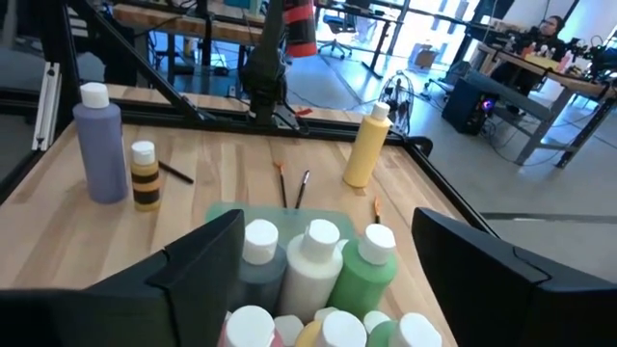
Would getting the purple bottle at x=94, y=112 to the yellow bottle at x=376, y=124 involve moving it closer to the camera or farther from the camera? farther
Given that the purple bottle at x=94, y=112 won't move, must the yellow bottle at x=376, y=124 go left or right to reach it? left
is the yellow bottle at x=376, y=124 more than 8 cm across no
